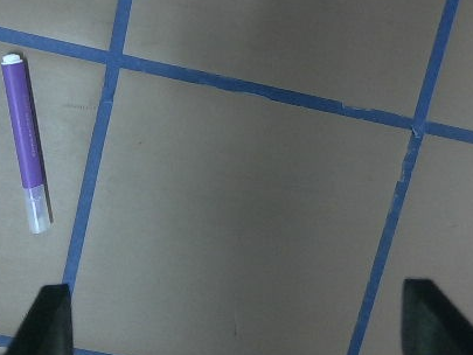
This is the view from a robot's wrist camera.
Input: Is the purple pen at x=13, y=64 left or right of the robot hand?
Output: Left
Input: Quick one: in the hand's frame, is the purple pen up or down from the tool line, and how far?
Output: 5.6 cm up
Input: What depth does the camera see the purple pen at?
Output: Roughly 38.4 cm
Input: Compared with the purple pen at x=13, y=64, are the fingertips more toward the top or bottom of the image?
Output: Bottom
